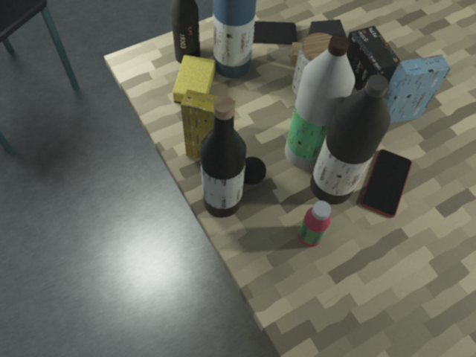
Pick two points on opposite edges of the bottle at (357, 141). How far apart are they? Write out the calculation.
Physical size ≈ 8.3 cm
Endpoints: (329, 127), (375, 150)
Size in the image = √((375 − 329)² + (150 − 127)²) = 51 px
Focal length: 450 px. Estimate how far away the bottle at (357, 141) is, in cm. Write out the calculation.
Distance = focal length × physical size / size in the image = 450 × 8.3 / 51 = 73.2 cm
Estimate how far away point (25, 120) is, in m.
1.853
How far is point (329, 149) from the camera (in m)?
0.779
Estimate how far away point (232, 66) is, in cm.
102.4
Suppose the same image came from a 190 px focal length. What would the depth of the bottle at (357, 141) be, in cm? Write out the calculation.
Distance = focal length × physical size / size in the image = 190 × 8.3 / 51 = 30.9 cm
